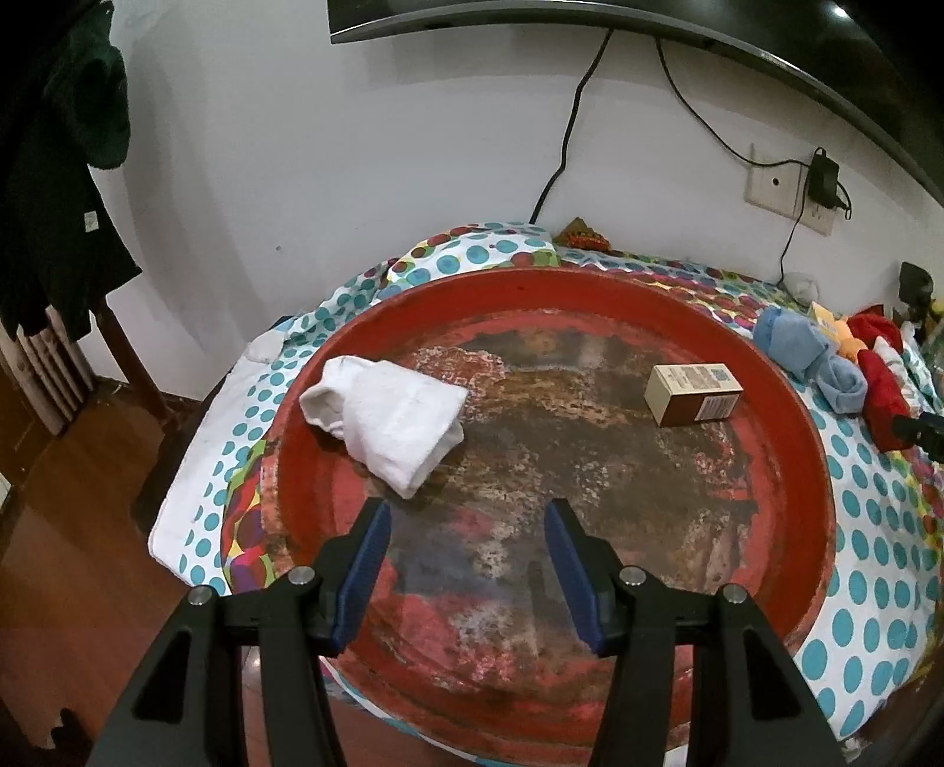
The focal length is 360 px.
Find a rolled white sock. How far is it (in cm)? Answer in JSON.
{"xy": [396, 413], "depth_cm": 16.5}
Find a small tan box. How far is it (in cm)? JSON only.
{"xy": [690, 393], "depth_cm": 18.6}
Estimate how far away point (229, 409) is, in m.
0.461
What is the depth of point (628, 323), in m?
0.289
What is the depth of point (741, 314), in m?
0.310
